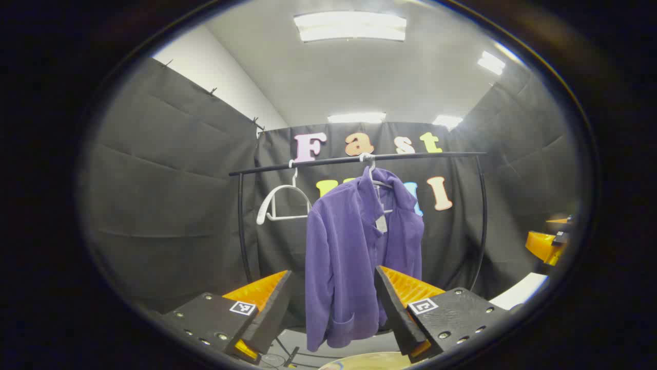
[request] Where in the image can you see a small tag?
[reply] (x=380, y=223)
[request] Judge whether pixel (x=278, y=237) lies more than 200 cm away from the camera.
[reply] nope
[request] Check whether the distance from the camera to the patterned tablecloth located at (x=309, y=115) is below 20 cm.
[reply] not found
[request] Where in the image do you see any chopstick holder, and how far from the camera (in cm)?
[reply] not in frame
